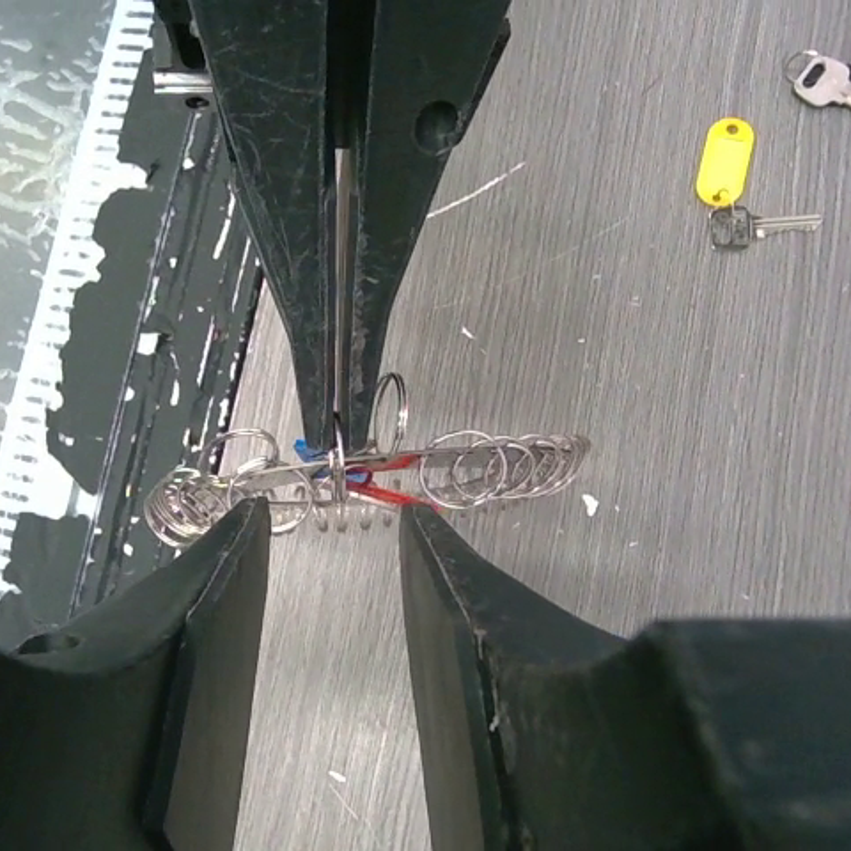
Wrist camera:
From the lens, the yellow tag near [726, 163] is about 35.2 centimetres away.
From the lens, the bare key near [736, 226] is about 34.9 centimetres away.
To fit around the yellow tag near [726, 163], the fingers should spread 2.2 centimetres.
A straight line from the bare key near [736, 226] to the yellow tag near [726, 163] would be 3.3 centimetres long.
